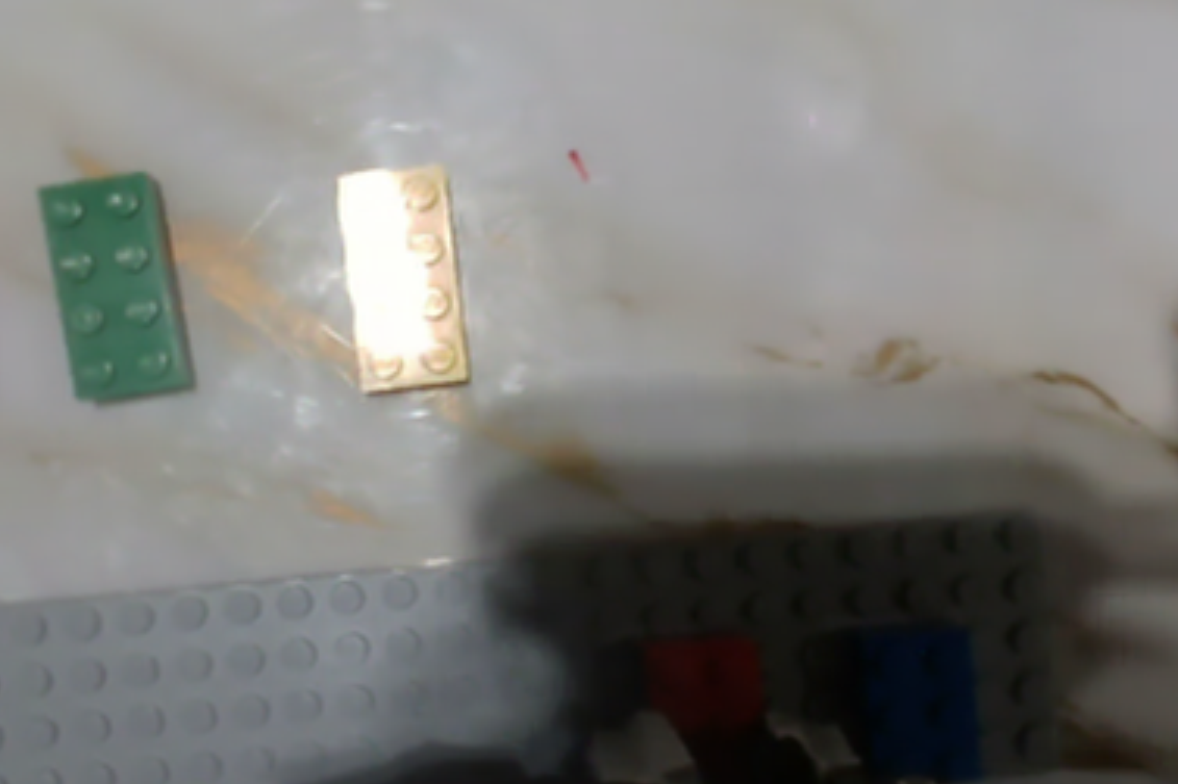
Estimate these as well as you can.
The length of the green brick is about three centimetres.
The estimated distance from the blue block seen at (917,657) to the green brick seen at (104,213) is fourteen centimetres.
